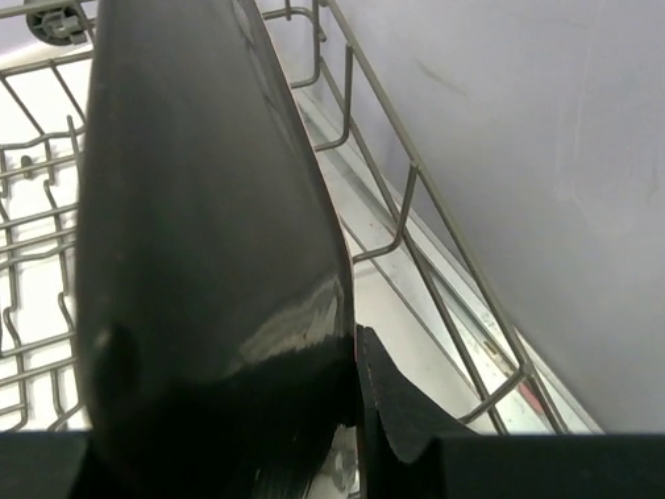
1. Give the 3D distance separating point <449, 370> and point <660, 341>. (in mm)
100 millimeters
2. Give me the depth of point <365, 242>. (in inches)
12.4 inches
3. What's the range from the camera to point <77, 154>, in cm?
34.7 centimeters
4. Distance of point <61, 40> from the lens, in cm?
32.0 centimeters
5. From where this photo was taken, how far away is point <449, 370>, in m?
0.274 meters
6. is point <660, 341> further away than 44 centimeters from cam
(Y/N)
N
